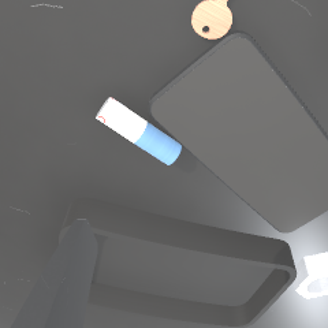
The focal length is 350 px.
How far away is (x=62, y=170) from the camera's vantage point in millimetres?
227

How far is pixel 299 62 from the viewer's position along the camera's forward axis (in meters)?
0.171

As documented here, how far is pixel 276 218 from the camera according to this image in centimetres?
23.1

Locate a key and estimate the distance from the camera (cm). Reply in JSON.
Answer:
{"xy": [218, 7], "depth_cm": 15.5}

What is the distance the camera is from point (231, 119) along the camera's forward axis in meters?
0.187

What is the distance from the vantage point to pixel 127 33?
170mm

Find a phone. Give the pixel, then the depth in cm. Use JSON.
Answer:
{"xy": [254, 132], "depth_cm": 19.1}

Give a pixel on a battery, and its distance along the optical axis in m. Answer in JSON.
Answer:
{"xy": [138, 131], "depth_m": 0.189}

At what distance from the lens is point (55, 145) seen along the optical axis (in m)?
0.216

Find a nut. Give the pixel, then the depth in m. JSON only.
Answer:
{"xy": [317, 269], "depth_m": 0.256}

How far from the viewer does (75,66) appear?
0.182 m
